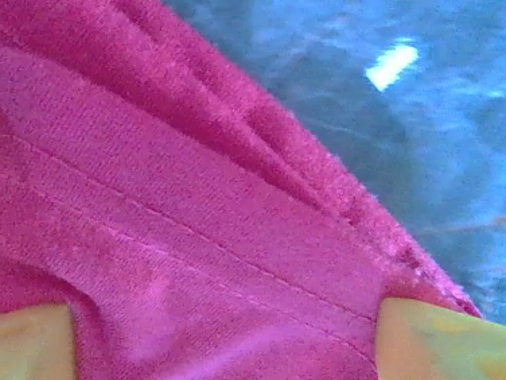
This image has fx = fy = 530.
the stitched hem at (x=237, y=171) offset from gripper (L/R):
right 1 mm
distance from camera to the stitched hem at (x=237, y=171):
83 mm
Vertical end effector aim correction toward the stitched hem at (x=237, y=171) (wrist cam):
up
